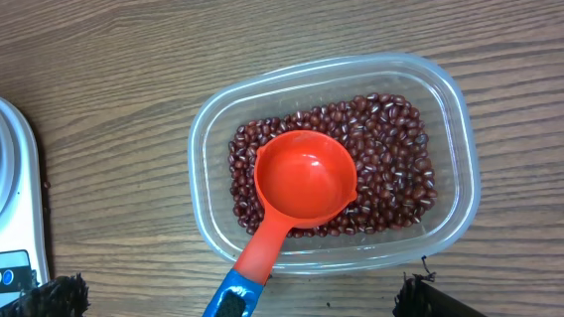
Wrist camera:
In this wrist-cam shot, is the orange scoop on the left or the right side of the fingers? right
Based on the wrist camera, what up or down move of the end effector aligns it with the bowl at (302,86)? 3.9cm up
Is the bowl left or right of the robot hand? right
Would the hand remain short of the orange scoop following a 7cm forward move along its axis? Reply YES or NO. YES
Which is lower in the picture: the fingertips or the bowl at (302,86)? the fingertips
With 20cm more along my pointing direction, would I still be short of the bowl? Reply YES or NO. NO
